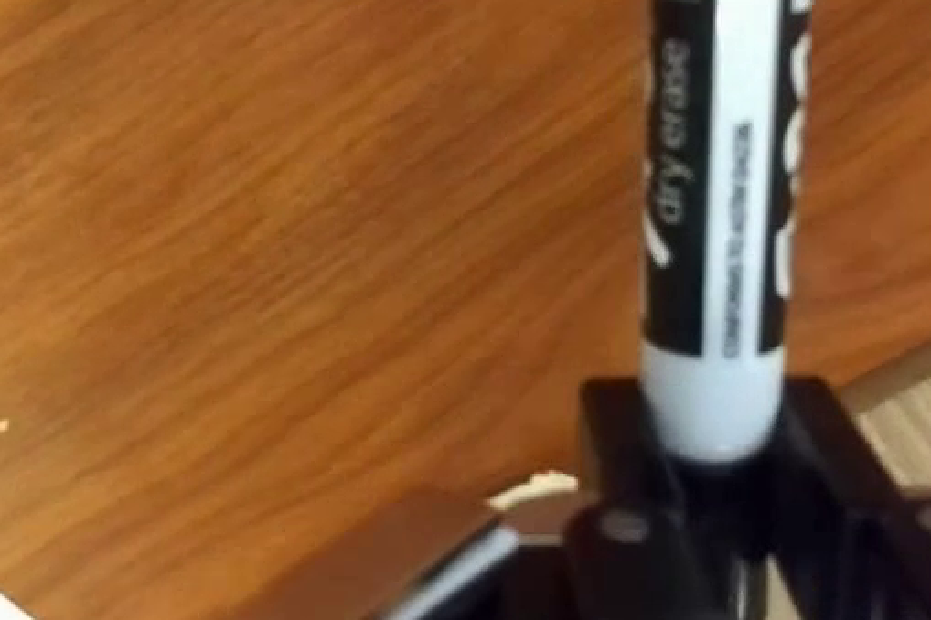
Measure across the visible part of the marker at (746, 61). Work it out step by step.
True size ≈ 1.5 cm
Edges: (652, 59), (807, 63)
Size in pixels = √((807 - 652)² + (63 - 59)²) = 155 px
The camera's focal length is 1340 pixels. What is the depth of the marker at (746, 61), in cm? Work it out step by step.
Depth = focal length · true size / size in pixels = 1340 · 1.5 / 155 = 13.0 cm
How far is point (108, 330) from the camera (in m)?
0.250
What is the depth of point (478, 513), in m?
0.123
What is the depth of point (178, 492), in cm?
27.4
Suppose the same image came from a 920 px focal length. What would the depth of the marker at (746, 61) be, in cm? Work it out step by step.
Depth = focal length · true size / size in pixels = 920 · 1.5 / 155 = 8.9 cm
